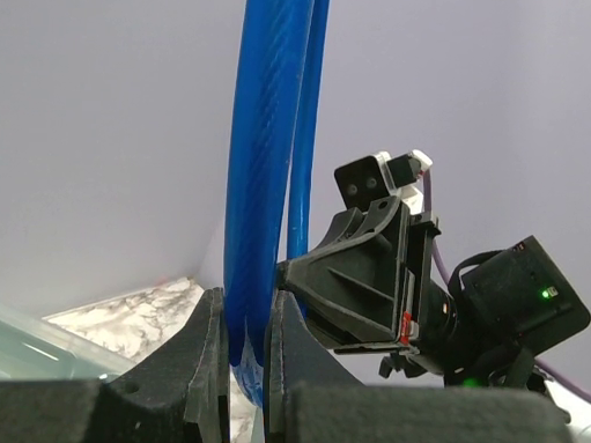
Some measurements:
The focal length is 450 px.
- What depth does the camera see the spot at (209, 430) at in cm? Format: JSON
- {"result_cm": 6.5}
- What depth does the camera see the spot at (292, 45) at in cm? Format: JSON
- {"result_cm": 8.9}
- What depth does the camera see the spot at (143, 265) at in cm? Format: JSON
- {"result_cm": 87.5}
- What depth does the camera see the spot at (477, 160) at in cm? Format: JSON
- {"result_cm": 72.3}
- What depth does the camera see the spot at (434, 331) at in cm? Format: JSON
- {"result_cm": 31.4}
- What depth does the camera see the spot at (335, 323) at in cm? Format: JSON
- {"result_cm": 25.2}
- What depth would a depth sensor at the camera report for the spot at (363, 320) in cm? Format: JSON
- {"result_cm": 25.2}
